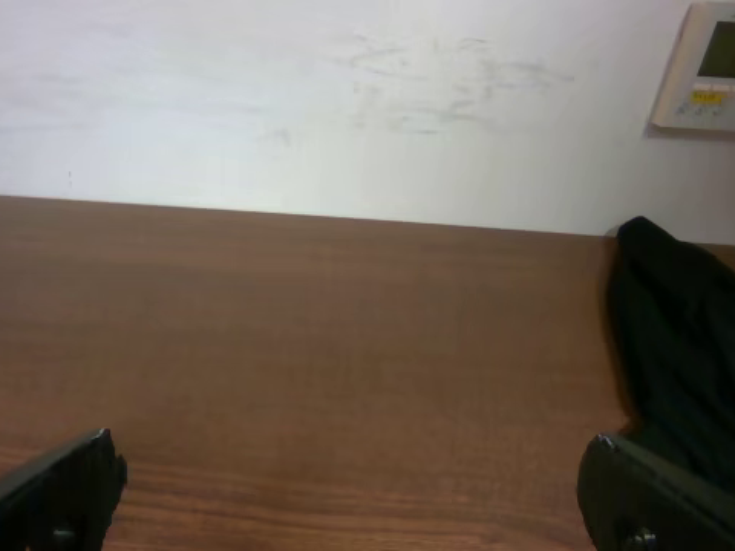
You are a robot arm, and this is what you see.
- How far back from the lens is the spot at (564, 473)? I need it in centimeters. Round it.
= 31
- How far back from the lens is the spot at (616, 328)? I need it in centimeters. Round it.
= 46
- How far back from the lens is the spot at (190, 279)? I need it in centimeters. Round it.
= 47
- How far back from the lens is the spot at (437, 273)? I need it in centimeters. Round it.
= 52
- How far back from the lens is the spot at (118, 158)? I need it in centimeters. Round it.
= 58
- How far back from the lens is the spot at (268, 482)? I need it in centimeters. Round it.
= 28
